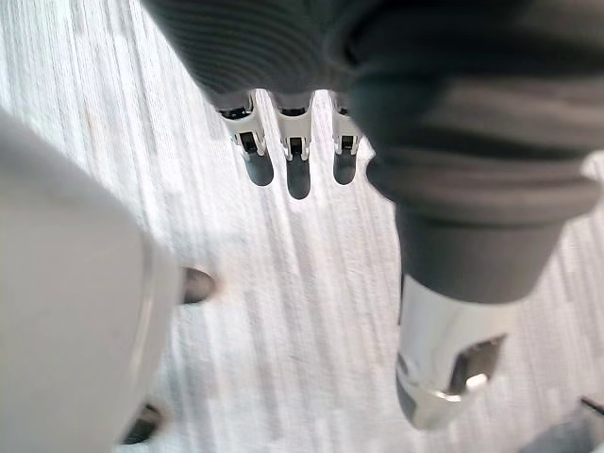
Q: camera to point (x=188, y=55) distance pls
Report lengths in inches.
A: About 2.7 in from the camera.
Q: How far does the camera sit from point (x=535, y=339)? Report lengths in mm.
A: Roughly 914 mm.
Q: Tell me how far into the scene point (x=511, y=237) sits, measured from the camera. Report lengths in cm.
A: It's roughly 4.9 cm from the lens.
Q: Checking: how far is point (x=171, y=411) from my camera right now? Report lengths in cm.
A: I'd say 49.0 cm.
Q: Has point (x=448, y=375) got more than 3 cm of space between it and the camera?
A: yep
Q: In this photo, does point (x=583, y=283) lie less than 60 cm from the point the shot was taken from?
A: nope
